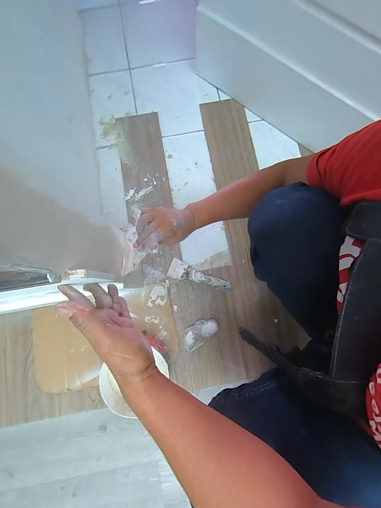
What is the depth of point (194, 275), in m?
0.62
